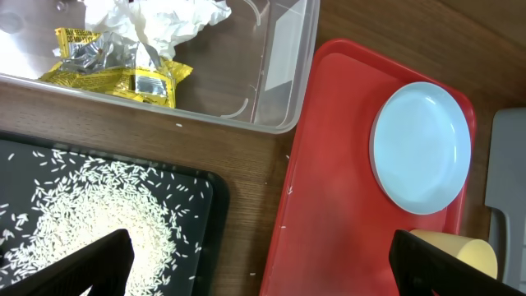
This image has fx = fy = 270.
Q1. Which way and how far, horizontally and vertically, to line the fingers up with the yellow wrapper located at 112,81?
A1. Left 13.3 centimeters, then up 2.2 centimeters

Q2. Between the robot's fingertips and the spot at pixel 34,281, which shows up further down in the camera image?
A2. The spot at pixel 34,281

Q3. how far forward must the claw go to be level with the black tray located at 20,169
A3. 13.2 centimeters

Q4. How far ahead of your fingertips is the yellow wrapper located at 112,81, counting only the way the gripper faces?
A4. 16.5 centimeters

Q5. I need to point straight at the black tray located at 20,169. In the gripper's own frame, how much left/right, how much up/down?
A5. Left 21.6 centimeters, then down 4.8 centimeters

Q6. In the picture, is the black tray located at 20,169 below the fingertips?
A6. No

